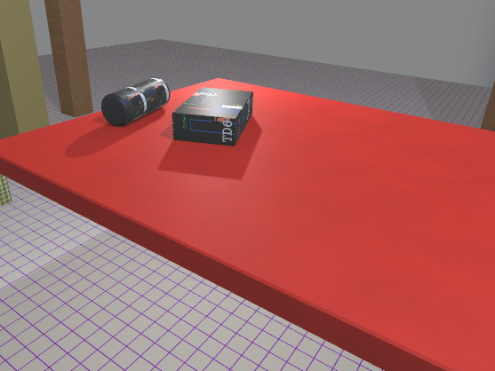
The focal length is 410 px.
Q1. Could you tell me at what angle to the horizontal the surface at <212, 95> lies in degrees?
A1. 0°.

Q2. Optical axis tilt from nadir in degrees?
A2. 62°.

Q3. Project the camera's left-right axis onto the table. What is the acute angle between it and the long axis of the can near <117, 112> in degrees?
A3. 70°.

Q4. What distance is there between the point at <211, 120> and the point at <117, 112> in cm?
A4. 16 cm.

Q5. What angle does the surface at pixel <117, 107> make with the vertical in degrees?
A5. 0°.

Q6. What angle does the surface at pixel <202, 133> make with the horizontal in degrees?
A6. 90°.

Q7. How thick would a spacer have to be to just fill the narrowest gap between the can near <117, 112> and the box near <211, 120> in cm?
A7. 6 cm.

